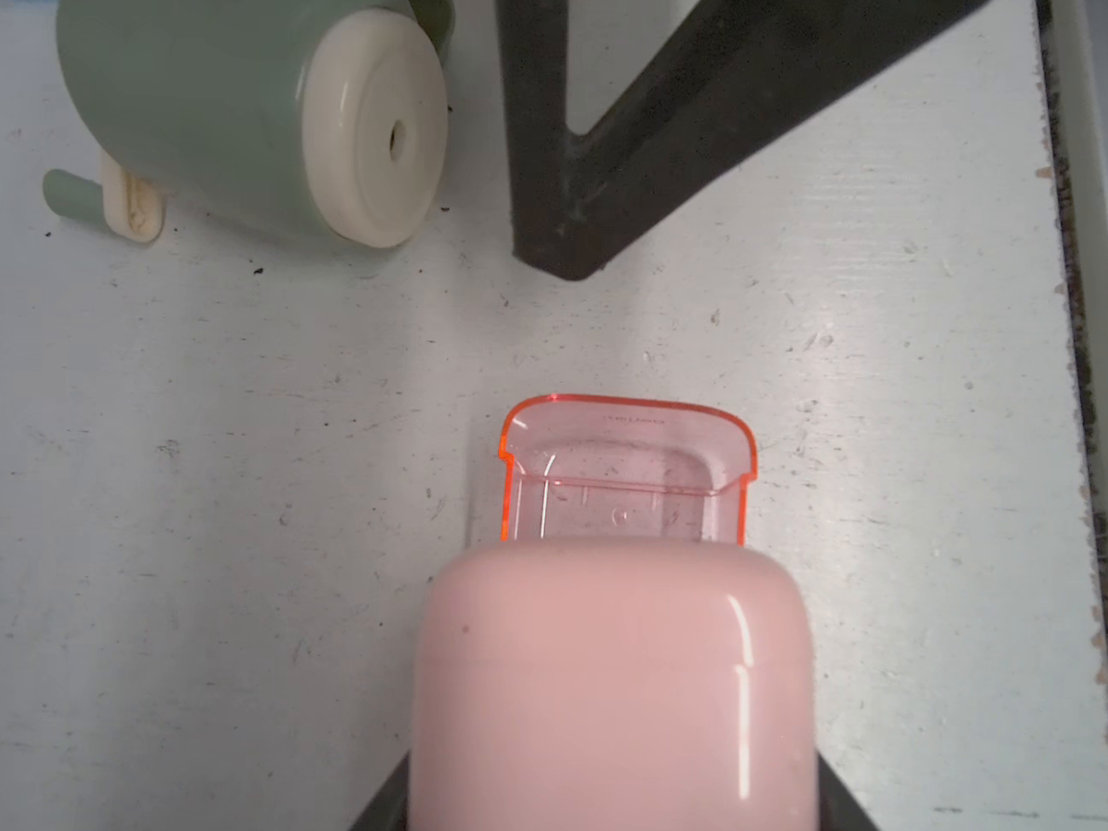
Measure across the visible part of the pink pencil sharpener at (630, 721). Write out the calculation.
Real size: about 5.2 cm
Edge pixels: (412, 721), (814, 721)
Size in pixels = 814 - 412 = 402 px
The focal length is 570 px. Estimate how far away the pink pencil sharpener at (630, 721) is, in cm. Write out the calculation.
Distance from the camera = focal length * real size / size in pixels = 570 * 5.2 / 402 = 7.4 cm
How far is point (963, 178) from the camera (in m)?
0.169
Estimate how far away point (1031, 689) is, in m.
0.143
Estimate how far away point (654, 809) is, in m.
0.070
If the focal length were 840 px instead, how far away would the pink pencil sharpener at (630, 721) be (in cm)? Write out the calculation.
Distance from the camera = focal length * real size / size in pixels = 840 * 5.2 / 402 = 10.9 cm
